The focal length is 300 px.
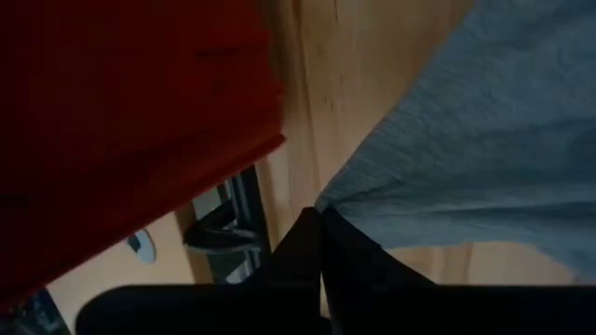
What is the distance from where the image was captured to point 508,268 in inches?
7.62

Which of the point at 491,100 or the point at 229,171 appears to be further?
the point at 229,171

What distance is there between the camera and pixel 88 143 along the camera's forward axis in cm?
10.3

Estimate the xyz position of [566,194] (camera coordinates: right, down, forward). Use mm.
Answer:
(123, 11, 138)

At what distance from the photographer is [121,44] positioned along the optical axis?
4.31 inches

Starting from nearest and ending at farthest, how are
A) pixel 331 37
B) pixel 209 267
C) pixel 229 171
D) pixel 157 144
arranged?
pixel 157 144 → pixel 229 171 → pixel 331 37 → pixel 209 267

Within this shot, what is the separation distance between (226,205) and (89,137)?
198 mm

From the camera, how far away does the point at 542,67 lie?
12.8 cm

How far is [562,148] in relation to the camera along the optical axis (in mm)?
137

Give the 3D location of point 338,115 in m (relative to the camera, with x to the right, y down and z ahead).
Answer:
(0.027, -0.039, 0.216)

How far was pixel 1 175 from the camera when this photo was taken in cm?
8.7

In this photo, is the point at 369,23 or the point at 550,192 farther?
the point at 369,23

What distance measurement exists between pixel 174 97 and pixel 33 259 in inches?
2.98

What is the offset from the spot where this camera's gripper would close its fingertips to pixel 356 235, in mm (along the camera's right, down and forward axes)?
(5, -1, -29)

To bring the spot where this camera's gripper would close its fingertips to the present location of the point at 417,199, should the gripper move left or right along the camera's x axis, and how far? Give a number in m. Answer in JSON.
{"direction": "right", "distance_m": 0.041}

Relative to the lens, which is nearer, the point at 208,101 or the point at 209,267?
the point at 208,101

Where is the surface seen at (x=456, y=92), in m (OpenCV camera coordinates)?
(0.070, -0.035, 0.134)

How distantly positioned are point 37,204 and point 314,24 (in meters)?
0.18

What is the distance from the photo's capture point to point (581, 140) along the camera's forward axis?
137 mm

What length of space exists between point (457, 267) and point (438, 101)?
137mm

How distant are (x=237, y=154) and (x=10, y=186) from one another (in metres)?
0.10

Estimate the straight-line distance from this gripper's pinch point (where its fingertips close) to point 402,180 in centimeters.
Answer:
4.2

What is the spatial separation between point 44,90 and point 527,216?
0.20 meters

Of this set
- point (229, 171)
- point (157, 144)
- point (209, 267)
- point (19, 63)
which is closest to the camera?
point (19, 63)

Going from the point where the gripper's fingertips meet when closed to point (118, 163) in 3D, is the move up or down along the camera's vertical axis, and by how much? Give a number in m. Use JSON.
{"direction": "up", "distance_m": 0.022}

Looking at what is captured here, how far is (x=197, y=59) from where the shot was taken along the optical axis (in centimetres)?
13.9

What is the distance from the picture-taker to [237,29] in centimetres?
16.3
